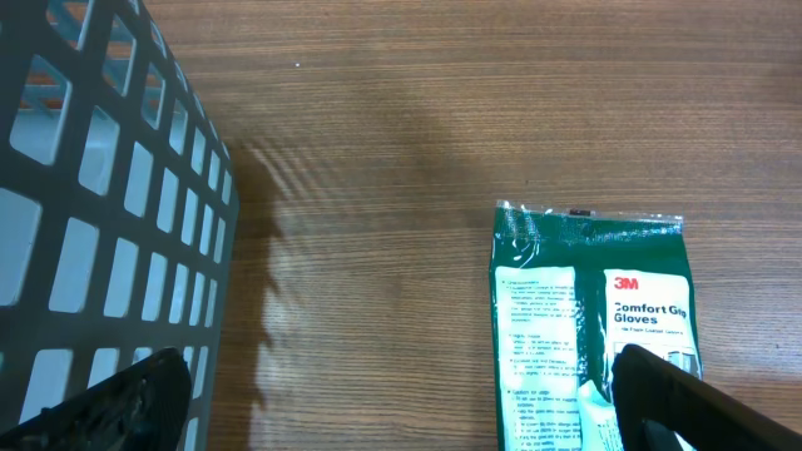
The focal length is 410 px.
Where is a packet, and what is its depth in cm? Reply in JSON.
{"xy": [592, 287], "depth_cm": 26.7}
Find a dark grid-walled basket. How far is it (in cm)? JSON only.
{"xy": [120, 201], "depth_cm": 14.2}
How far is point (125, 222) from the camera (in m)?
0.145
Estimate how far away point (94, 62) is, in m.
0.129
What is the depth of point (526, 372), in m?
0.252
